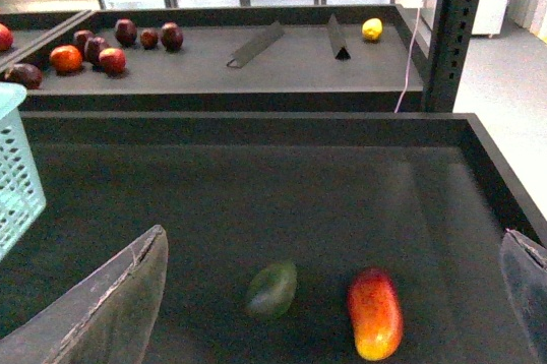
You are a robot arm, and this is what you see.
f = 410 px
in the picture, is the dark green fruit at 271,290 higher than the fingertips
No.
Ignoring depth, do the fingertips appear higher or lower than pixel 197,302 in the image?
In the image, the fingertips appear higher than pixel 197,302.
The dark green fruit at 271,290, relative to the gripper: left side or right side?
I'd say left.
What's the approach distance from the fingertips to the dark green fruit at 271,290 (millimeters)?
About 279 mm along the axis.
